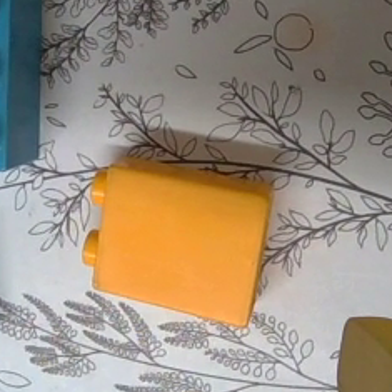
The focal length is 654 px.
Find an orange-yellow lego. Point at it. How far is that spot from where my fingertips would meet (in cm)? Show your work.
Where the fingertips would meet: pixel (135, 351), depth ≈ 9.3 cm
Orange-yellow lego: pixel (180, 241), depth ≈ 15.1 cm
Forward = object depth - fingertip depth = 15.1 - 9.3 = 5.8 cm
Right of the fingertips ≈ 1.1 cm
Down from the fingertips ≈ -0.4 cm
Total distance = √(forward² + right² + down²) = √(5.8² + 1.1² + (-0.4)²) = 5.9 cm
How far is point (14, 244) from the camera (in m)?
0.18
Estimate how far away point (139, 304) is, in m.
0.17
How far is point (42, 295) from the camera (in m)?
0.18
